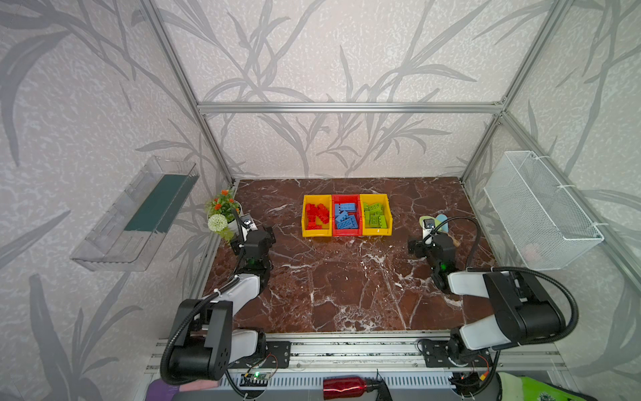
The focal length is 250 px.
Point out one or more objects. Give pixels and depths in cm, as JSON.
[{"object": "green lego long", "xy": [372, 220], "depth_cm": 104.4}, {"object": "red middle bin", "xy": [338, 199], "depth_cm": 111.2}, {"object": "blue lego tilted", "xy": [345, 221], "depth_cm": 103.6}, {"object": "red lego", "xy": [312, 211], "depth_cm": 104.0}, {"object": "white wire basket", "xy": [553, 231], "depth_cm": 62.6}, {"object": "blue lego near bins", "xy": [343, 207], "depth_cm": 107.9}]
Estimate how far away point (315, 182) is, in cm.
122.6
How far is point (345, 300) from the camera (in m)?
0.861
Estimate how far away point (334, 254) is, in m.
0.972
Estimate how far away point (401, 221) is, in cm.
107.4
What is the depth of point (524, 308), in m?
0.459
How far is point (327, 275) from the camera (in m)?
0.916
